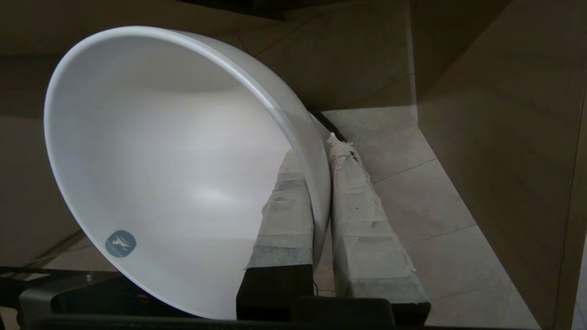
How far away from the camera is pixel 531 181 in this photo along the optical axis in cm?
29.4

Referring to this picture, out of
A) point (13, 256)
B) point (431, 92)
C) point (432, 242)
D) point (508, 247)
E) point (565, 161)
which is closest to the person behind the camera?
point (565, 161)

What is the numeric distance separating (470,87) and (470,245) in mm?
1023

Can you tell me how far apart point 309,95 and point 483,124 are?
2.516ft

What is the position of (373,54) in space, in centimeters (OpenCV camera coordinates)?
(26.6, -38.5, 101.5)

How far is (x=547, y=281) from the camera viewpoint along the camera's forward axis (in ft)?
0.958

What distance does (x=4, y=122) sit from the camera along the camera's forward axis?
94.2cm

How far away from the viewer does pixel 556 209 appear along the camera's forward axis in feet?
0.851

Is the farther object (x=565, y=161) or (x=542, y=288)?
(x=542, y=288)

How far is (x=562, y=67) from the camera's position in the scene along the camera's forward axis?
0.738 feet

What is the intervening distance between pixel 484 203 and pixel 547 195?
0.195 meters

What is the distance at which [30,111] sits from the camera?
39.90 inches

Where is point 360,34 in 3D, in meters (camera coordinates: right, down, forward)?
(0.219, -0.445, 0.996)

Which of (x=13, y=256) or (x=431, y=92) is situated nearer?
(x=431, y=92)

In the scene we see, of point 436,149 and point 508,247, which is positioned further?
point 436,149

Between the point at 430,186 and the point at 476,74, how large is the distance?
0.827 metres

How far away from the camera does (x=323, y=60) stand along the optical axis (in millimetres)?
1057

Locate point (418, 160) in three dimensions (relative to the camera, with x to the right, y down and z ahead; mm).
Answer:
(469, -22, 1132)

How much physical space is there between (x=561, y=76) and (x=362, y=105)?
88.1 centimetres

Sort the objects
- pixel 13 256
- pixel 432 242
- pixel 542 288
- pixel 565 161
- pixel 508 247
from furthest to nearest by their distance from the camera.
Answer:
pixel 432 242, pixel 13 256, pixel 508 247, pixel 542 288, pixel 565 161

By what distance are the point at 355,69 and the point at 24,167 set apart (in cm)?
118.4

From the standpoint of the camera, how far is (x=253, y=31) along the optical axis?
3.463 feet

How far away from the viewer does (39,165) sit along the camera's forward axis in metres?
1.023
